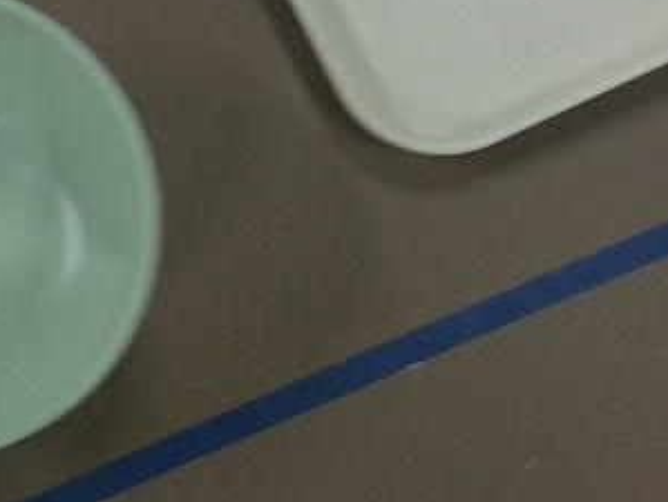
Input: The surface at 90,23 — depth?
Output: 12.5 in
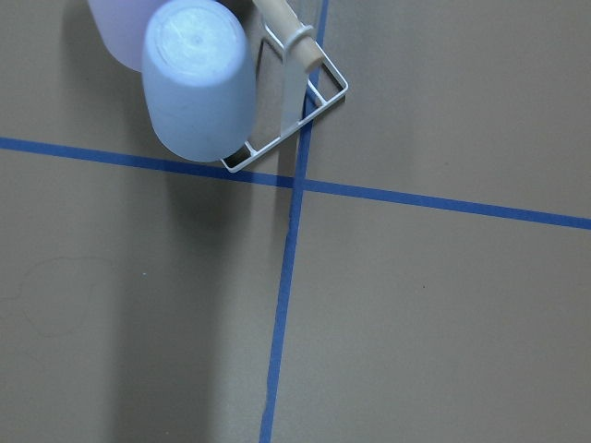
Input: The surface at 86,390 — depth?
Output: 15.3 in
